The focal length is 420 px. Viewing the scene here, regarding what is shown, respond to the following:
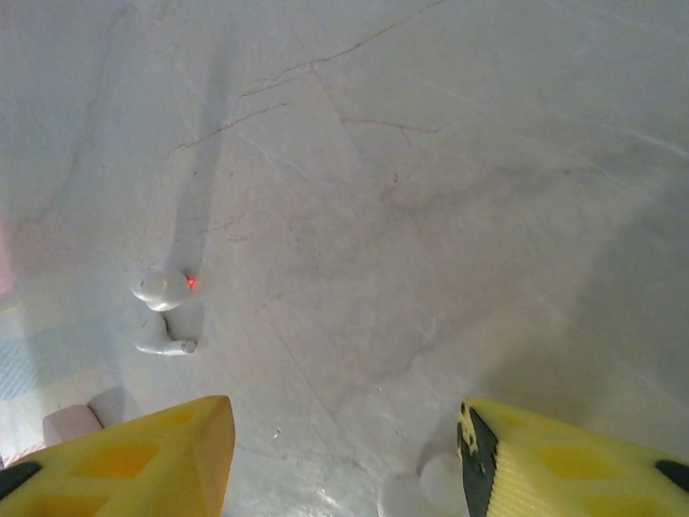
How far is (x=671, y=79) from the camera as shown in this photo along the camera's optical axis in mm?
67

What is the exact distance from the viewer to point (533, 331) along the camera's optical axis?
8.9 cm

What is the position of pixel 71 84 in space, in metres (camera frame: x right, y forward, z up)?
(-0.129, 0.202, 0.085)

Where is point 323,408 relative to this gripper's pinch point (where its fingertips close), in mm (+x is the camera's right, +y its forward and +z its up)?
(-7, 43, -13)

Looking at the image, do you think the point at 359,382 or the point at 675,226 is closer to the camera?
the point at 675,226

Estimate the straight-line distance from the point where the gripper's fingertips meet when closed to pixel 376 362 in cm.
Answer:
2.7

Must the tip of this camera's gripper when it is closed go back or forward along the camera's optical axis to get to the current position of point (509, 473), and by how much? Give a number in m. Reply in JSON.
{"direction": "back", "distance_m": 0.027}

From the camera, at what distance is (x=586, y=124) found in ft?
0.25

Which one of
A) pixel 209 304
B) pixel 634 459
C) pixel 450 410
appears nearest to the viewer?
pixel 634 459

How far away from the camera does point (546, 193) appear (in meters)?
0.08

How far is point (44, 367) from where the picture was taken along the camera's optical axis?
0.34 meters

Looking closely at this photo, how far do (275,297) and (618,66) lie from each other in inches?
4.20

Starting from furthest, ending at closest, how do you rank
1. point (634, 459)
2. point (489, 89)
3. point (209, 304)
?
point (209, 304) → point (489, 89) → point (634, 459)

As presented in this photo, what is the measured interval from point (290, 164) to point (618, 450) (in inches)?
3.93

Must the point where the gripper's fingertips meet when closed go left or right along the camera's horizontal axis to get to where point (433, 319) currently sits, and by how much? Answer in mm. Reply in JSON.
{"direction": "right", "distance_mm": 21}

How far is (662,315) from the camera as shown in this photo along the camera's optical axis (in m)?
0.07

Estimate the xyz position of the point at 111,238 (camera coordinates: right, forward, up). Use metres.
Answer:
(-0.113, 0.209, 0.011)

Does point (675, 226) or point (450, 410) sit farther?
point (450, 410)

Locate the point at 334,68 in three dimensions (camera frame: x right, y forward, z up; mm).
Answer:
(-1, 106, 48)

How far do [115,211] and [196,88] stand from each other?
8.8cm

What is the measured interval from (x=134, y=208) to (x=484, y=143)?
157mm

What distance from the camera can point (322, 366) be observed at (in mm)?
132

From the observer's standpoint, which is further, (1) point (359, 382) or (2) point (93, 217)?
(2) point (93, 217)

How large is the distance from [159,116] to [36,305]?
9.59 inches

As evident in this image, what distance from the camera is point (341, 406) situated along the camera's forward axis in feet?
0.43

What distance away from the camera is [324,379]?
132 mm
